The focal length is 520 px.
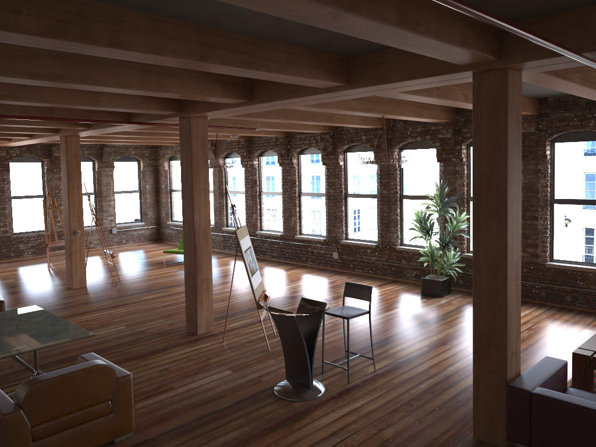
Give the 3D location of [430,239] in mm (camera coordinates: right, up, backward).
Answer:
(2465, -742, -9599)

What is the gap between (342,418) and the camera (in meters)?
4.80

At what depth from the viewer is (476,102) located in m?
4.21

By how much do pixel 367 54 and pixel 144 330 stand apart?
5196mm

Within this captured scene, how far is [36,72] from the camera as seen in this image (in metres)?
4.33

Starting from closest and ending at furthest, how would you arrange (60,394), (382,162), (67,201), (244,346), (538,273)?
(60,394) → (244,346) → (382,162) → (538,273) → (67,201)

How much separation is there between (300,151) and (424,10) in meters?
9.44

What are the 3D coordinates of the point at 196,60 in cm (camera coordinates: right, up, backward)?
(-73, 101, -372)

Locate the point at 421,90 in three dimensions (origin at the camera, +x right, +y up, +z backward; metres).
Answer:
(1.41, 1.24, -5.87)

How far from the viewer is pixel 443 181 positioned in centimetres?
897

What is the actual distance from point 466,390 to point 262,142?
355 inches

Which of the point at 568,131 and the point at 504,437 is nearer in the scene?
the point at 504,437

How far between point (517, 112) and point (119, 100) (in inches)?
181

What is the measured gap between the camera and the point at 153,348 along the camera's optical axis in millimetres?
6804

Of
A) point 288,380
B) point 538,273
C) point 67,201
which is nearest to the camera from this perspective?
point 288,380

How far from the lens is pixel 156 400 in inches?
207

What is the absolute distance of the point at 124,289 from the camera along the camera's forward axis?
10.3 m

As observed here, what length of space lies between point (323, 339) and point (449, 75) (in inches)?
125

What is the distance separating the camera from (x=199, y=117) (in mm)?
7233

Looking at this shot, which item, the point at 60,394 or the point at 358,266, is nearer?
the point at 60,394

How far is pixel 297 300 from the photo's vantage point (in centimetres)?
554

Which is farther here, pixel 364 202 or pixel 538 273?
pixel 364 202

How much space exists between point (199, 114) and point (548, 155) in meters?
5.65
